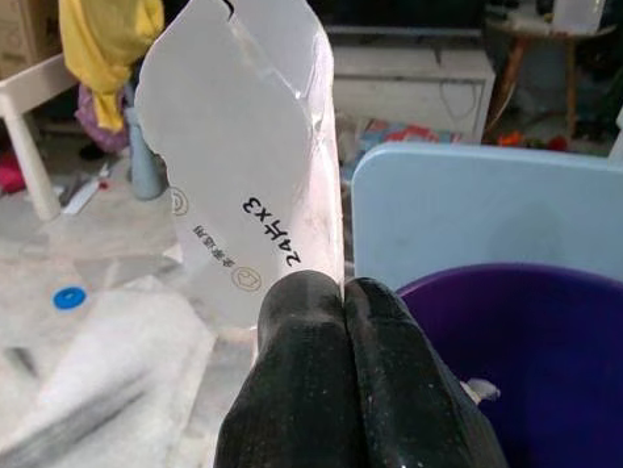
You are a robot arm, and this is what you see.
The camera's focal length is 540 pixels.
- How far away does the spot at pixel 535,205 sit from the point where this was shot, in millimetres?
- 454 mm.
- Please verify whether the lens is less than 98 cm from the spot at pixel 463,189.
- Yes.
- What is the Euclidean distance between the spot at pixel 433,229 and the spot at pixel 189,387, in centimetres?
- 71.5 cm.
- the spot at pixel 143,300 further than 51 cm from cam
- Yes.
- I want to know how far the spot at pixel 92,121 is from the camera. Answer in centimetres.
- 141.8 cm.
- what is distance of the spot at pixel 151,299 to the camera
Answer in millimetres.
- 1234 mm.
